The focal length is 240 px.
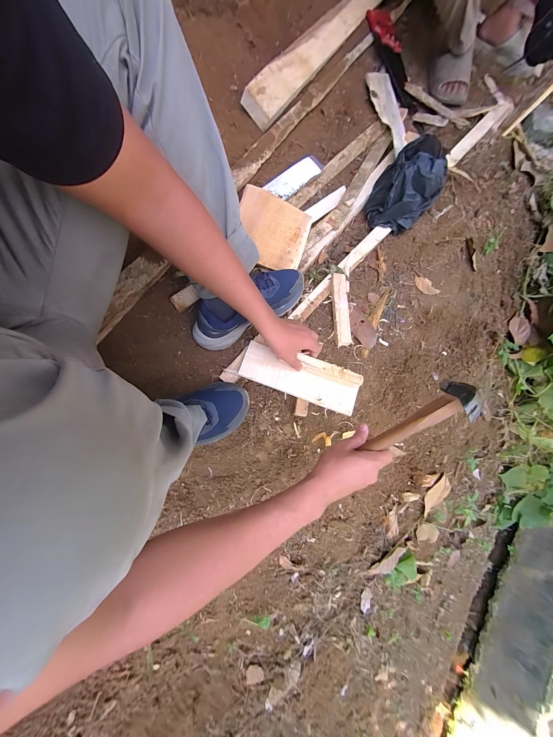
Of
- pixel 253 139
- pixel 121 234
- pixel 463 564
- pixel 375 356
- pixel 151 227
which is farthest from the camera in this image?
pixel 463 564

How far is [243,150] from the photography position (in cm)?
68.7

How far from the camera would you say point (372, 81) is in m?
0.818

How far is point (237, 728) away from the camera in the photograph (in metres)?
0.619

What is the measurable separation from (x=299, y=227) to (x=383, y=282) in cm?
27.4

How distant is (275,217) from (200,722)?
48.24 inches

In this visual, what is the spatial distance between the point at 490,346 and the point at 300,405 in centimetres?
60.6

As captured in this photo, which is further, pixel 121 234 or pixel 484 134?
pixel 484 134

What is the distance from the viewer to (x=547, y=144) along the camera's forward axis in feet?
2.788

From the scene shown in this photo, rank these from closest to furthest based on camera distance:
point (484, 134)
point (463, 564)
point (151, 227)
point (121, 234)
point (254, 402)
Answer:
point (151, 227)
point (121, 234)
point (254, 402)
point (484, 134)
point (463, 564)

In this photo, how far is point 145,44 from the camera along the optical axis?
261 millimetres

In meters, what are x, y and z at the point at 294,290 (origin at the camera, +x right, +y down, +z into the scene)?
(0.045, -0.191, 0.598)

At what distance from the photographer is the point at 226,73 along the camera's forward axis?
2.311 feet

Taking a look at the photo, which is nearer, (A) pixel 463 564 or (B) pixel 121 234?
(B) pixel 121 234

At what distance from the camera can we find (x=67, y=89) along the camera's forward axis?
6.57 inches

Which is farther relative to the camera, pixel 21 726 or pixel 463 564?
pixel 463 564

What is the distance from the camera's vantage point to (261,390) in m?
0.564

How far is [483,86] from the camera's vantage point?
0.911 metres

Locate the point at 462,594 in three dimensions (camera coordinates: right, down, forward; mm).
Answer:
(1465, 1775, 1918)

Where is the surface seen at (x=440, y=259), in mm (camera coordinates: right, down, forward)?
(465, -309, 691)

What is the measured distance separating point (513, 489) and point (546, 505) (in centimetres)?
23.6

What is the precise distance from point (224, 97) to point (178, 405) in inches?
36.03

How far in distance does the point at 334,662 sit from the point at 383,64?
2055mm
